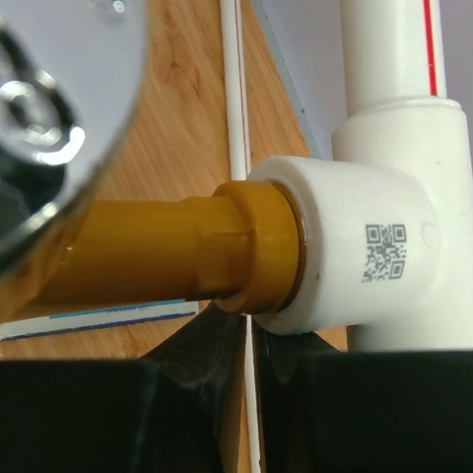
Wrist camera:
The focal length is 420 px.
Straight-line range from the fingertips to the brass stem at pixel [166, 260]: 7.9 centimeters.
